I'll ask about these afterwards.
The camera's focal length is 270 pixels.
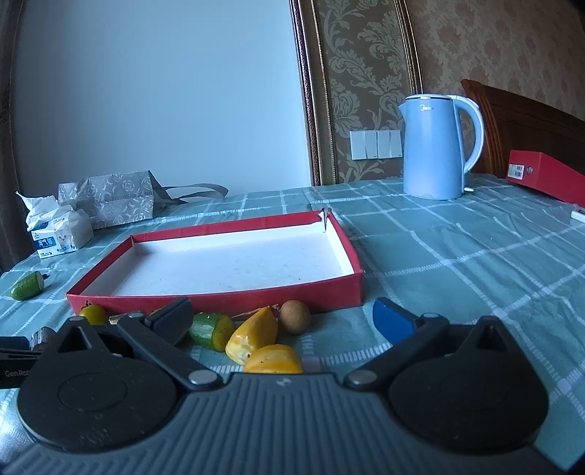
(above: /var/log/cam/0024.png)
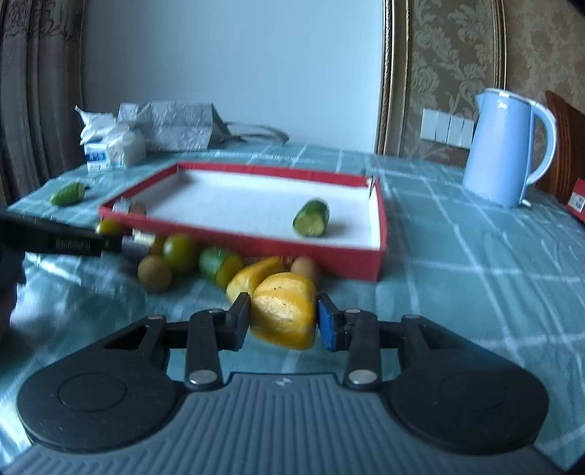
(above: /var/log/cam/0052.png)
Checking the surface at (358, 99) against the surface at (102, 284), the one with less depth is the surface at (102, 284).
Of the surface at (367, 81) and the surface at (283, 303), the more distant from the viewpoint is the surface at (367, 81).
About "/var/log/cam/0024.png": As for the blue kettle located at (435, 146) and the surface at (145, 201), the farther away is the surface at (145, 201).
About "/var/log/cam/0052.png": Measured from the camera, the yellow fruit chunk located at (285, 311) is 4.6 inches away.
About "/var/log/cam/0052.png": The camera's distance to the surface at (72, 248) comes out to 6.2 inches.
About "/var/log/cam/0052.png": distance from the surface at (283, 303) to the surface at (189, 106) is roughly 24.1 inches
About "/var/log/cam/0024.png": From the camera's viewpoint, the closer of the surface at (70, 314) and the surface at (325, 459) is the surface at (325, 459).
